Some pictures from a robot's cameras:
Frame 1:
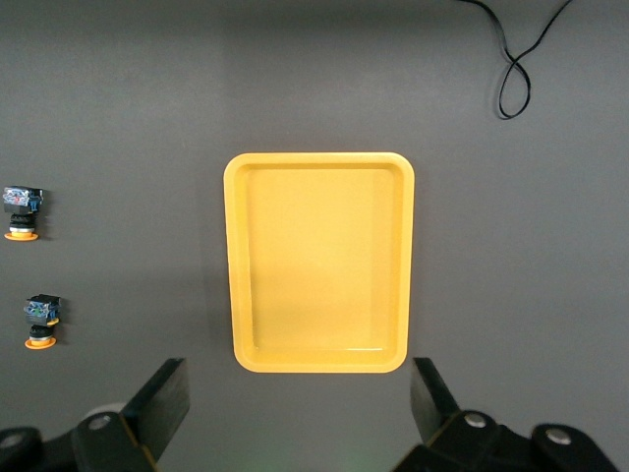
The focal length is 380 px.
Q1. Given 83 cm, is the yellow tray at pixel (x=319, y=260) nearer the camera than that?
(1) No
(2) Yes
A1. 2

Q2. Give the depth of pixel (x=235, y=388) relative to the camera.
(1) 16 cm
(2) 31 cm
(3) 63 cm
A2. 3

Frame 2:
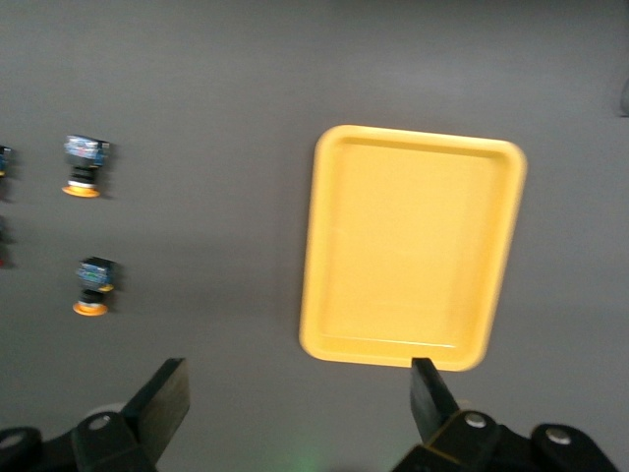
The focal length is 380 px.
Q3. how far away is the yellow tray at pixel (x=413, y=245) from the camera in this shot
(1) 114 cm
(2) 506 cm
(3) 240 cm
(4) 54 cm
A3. 4

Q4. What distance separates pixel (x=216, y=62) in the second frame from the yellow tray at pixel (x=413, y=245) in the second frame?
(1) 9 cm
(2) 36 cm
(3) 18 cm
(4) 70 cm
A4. 2

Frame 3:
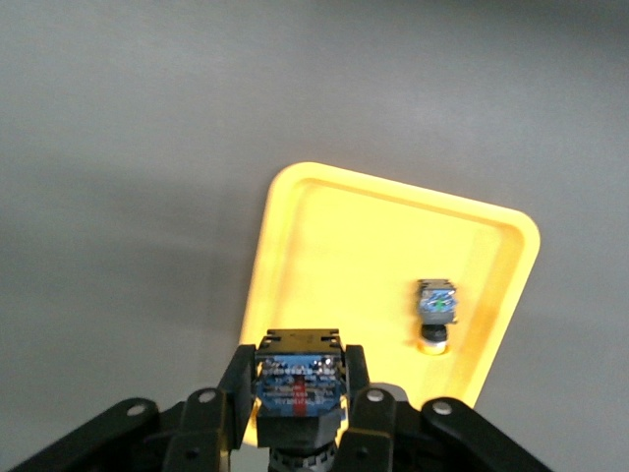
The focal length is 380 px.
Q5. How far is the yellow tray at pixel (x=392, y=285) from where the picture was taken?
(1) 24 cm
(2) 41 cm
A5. 2

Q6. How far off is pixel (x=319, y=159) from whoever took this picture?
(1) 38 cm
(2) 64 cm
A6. 1

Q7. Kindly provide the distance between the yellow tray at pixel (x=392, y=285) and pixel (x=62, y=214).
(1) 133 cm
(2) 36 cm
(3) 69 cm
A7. 2

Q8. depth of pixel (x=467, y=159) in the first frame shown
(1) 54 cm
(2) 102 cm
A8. 1

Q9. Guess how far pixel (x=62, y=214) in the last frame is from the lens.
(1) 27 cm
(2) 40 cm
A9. 2

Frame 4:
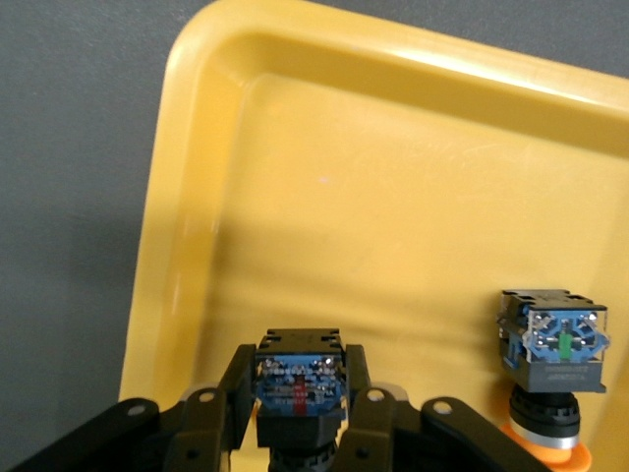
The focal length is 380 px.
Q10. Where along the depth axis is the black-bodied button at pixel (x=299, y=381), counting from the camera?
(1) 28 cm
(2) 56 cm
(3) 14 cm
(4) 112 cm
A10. 3

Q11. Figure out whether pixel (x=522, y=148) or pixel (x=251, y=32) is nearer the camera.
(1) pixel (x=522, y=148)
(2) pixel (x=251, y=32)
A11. 2

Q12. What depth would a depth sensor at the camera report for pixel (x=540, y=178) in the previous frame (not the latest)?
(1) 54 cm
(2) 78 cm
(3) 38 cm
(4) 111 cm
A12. 3

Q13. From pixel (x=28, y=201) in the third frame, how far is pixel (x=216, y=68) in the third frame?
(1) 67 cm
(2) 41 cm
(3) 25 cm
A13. 3

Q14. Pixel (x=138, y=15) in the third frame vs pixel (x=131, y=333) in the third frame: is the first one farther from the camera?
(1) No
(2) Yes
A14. 1

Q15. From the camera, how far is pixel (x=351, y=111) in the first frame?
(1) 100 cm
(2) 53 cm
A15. 2

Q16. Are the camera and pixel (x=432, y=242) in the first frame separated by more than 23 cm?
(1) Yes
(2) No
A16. 1

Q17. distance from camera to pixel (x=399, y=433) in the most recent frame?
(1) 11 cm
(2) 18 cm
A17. 1

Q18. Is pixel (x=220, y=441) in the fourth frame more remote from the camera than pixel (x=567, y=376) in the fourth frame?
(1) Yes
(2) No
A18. 2

